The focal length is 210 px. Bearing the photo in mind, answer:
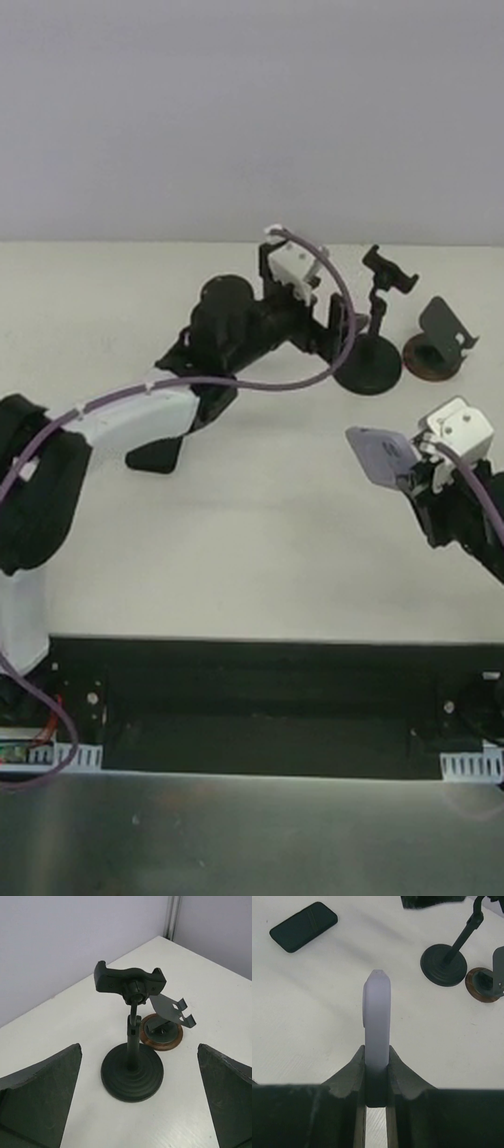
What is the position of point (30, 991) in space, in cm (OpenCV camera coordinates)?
(-19.9, -6.3, 44.6)

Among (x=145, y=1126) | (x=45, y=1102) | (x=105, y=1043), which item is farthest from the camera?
(x=105, y=1043)

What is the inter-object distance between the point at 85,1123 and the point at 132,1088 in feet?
0.291

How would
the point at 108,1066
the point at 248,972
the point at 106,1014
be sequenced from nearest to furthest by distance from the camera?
the point at 108,1066
the point at 106,1014
the point at 248,972

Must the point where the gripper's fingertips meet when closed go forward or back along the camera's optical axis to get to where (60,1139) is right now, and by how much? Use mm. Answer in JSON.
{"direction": "back", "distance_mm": 33}

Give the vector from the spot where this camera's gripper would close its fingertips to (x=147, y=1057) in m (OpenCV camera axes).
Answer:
(0.030, 0.046, 0.224)

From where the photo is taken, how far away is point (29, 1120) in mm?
85

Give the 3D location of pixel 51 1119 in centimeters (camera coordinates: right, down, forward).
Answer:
(-3.7, 4.8, 10.3)

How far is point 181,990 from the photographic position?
505mm

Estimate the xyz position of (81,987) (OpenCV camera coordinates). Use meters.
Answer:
(-0.107, -0.083, 0.515)

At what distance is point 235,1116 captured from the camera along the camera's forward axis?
8.6 centimetres

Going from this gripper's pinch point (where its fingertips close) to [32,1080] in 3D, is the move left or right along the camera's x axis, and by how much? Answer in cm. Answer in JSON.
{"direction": "left", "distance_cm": 4.8}

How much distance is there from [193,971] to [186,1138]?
1.362 feet

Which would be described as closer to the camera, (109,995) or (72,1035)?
(72,1035)

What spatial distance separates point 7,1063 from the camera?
1.274ft

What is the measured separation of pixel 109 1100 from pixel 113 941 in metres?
0.392

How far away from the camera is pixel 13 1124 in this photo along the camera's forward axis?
0.074 m

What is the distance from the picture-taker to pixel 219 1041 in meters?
0.409

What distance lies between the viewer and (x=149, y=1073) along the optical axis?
354 mm

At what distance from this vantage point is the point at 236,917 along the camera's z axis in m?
0.526

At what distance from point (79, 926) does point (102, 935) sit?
7.3cm

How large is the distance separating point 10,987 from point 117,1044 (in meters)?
0.232

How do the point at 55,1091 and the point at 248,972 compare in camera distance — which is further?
the point at 248,972

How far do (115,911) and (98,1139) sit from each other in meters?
0.469

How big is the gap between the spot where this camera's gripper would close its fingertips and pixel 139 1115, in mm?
218

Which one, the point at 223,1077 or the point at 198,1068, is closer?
the point at 223,1077

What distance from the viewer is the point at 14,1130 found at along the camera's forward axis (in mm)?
75
